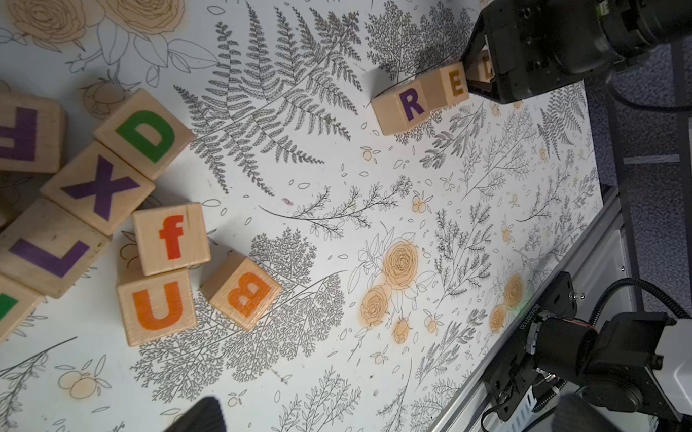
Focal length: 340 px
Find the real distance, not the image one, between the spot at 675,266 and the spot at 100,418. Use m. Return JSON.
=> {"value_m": 0.763}
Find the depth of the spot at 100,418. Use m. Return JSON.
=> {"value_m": 0.195}
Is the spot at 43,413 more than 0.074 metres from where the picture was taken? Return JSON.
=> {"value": true}
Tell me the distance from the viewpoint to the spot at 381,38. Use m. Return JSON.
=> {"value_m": 0.274}
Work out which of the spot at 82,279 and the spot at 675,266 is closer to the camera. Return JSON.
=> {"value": "spot at 82,279"}
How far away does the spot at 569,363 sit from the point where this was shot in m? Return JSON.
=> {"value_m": 0.352}
